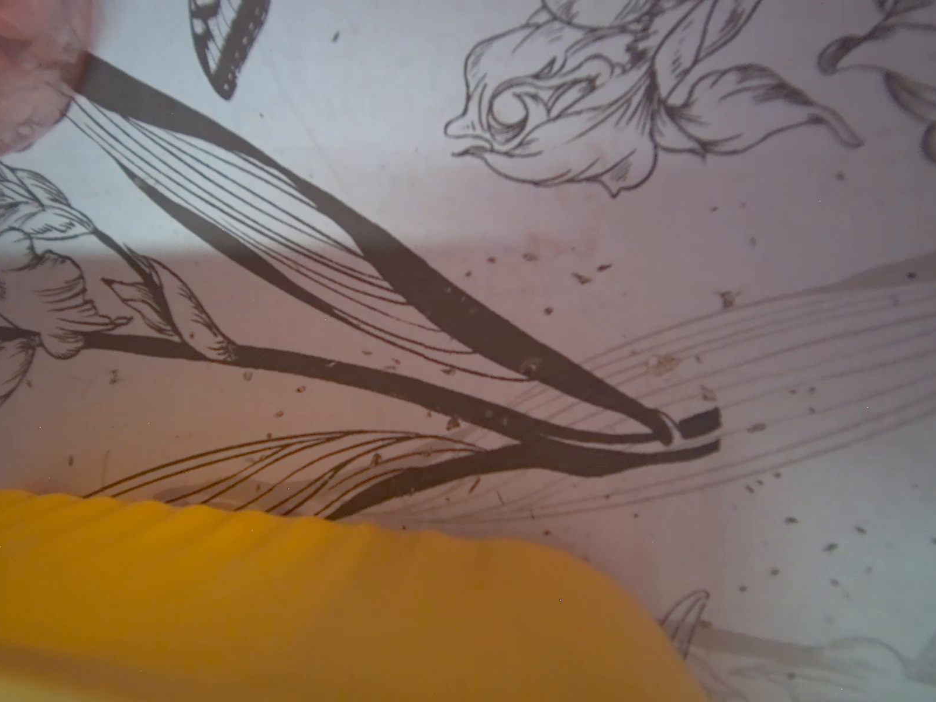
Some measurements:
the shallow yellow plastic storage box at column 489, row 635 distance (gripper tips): 3.0cm
